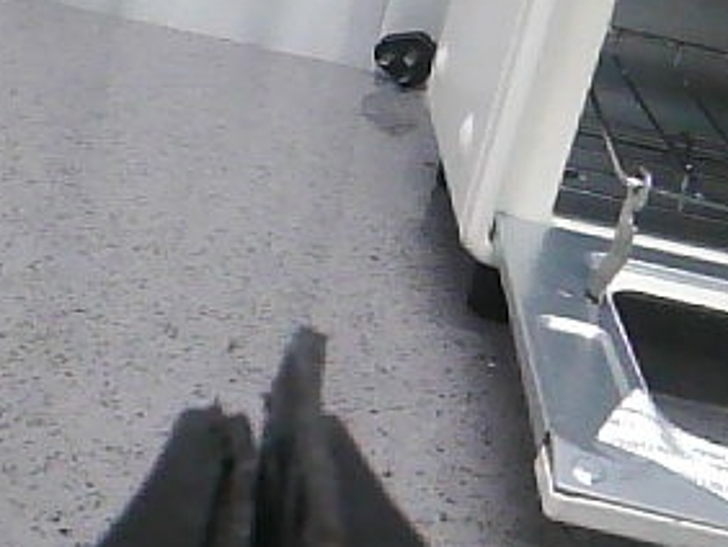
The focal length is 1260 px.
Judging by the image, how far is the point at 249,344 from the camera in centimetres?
38.7

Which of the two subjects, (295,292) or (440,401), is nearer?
(440,401)

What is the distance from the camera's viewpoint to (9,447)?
303mm

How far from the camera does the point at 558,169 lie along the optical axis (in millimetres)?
415

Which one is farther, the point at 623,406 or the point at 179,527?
the point at 623,406

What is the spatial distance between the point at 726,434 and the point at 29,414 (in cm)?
21.5

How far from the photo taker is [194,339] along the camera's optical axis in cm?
38.0

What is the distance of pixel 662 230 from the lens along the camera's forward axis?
1.456ft

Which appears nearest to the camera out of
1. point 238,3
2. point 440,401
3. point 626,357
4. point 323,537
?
point 323,537

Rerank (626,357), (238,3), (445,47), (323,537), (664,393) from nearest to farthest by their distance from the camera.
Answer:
1. (323,537)
2. (626,357)
3. (664,393)
4. (445,47)
5. (238,3)

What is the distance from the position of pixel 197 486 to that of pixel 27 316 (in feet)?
0.92

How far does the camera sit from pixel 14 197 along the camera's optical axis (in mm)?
455

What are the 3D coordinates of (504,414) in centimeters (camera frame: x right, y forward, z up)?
(4.1, 38.3, -4.2)

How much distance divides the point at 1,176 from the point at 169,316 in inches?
4.80

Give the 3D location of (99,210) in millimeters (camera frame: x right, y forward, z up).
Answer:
(-98, 464, 23)

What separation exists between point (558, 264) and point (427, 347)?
0.05 m

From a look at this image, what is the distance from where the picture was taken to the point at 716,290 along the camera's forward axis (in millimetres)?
405

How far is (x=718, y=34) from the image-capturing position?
1.975 ft

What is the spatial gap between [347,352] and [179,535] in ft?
1.00

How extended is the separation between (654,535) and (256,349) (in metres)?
0.14

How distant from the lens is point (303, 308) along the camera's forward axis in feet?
1.38

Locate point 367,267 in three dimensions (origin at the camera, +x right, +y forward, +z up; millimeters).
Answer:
(1, 470, 2)

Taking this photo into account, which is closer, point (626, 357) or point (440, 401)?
point (626, 357)
